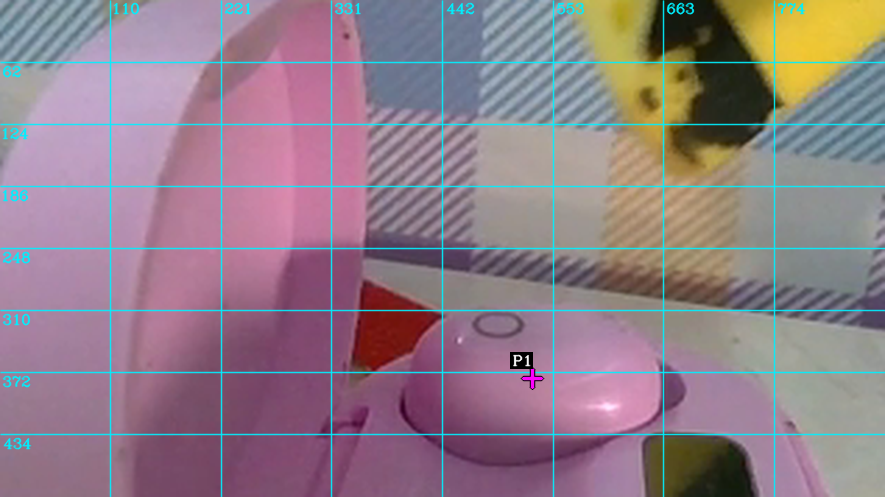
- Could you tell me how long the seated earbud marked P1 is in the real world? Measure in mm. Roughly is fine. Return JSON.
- {"result_mm": 20}
